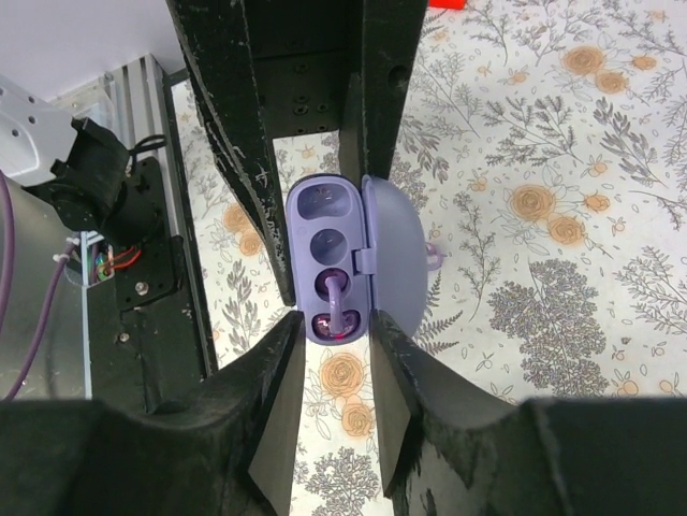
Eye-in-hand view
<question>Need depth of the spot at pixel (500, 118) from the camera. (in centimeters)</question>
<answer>48.6 centimeters</answer>
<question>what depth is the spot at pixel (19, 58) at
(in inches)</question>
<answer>25.4 inches</answer>
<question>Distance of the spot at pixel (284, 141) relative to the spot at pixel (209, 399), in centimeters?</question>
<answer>50.0 centimeters</answer>
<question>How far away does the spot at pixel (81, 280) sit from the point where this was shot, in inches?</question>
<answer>21.1 inches</answer>
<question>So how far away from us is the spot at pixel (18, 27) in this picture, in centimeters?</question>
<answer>61.0 centimeters</answer>
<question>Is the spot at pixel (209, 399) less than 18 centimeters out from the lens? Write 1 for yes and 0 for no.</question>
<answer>1</answer>
